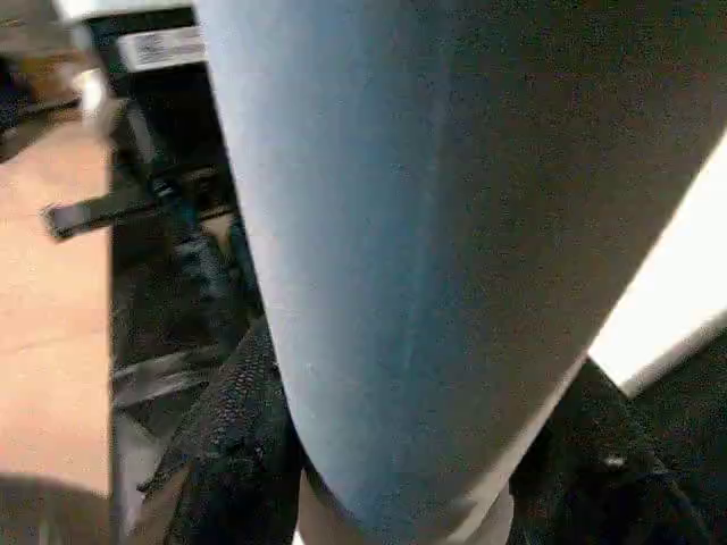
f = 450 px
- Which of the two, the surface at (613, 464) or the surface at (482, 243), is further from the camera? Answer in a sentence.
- Of the surface at (613, 464) and the surface at (482, 243), the one farther from the camera is the surface at (613, 464).
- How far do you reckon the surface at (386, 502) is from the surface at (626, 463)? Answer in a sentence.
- Taking depth into account, the surface at (386, 502) and the surface at (626, 463) are 0.039 m apart.
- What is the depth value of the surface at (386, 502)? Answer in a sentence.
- The estimated depth of the surface at (386, 502) from the camera is 0.079 m.
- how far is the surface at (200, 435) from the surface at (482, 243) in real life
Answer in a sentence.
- From the surface at (482, 243) to the surface at (200, 435) it is 0.052 m.
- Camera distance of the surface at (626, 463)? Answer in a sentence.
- The distance from the camera to the surface at (626, 463) comes out to 0.066 m.
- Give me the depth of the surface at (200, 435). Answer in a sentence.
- Relative to the camera, the surface at (200, 435) sits at a depth of 0.069 m.
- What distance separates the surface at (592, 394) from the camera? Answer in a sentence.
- Seen from the camera, the surface at (592, 394) lies at a depth of 0.077 m.
